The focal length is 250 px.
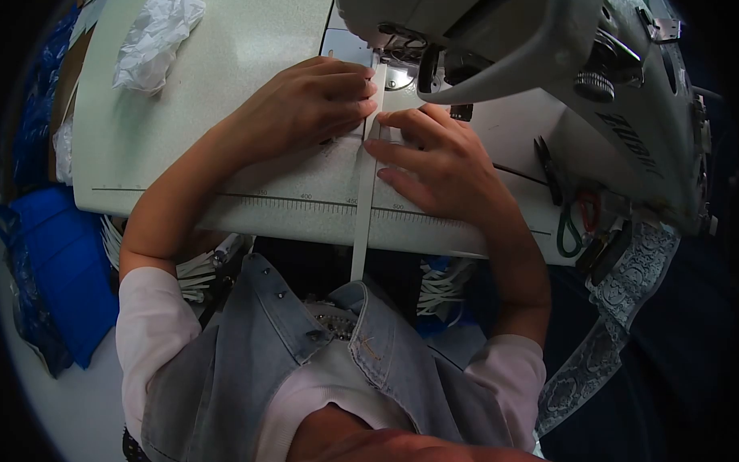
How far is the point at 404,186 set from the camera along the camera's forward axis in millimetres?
227

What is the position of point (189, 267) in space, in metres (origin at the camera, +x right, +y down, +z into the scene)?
(-0.644, 0.131, 0.708)

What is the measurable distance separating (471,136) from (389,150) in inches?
3.05

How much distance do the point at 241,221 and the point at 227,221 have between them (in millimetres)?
20

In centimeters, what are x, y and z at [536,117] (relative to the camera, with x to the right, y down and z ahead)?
(21.4, -14.5, 23.7)

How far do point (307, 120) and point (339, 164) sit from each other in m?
0.089

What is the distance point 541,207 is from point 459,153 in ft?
0.633

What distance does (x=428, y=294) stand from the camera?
33.42 inches

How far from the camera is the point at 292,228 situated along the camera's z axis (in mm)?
269

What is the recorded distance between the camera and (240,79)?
19.8cm

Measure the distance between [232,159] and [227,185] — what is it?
8.0 cm

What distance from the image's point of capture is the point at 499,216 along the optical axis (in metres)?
0.218

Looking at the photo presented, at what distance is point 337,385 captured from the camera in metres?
0.223

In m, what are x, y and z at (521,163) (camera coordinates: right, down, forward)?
(0.190, -0.084, 0.257)

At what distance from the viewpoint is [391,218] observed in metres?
0.273

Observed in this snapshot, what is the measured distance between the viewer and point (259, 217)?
26.0cm

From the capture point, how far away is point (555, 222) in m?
0.292

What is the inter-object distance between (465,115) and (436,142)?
0.068 meters
